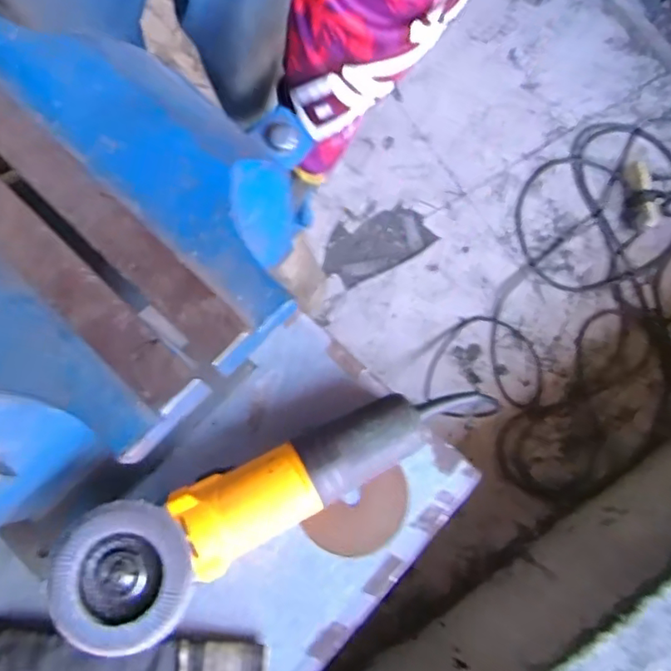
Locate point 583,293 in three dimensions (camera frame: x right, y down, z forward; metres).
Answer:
(0.488, -0.082, 1.102)

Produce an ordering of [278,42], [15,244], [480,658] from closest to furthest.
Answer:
[15,244] < [278,42] < [480,658]

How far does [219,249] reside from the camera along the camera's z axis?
0.908 feet

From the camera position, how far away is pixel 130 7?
634mm

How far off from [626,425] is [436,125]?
0.69 metres

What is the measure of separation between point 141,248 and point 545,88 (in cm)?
116.0

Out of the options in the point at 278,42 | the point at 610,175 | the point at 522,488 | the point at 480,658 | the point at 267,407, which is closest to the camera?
the point at 267,407

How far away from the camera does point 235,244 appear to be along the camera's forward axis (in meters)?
0.28

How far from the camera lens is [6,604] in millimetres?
467

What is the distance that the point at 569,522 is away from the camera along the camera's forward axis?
926mm

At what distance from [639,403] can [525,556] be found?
345 mm

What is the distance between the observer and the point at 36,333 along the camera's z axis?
263mm

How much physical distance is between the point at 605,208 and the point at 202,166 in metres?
1.04

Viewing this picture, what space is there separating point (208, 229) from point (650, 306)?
103.0 centimetres

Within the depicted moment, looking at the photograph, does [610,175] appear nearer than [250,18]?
No

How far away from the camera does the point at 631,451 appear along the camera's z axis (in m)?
0.95

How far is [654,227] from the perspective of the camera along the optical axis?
1141 millimetres

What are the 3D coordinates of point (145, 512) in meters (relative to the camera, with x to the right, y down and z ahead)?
(-0.132, 0.123, 0.397)

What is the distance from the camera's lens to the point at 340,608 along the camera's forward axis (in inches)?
18.75

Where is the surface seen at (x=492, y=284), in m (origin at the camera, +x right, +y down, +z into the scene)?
(0.304, -0.099, 1.085)

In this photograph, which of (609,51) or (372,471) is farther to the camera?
(609,51)

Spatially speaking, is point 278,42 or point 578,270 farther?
point 578,270

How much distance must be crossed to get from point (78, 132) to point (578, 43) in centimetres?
124.1
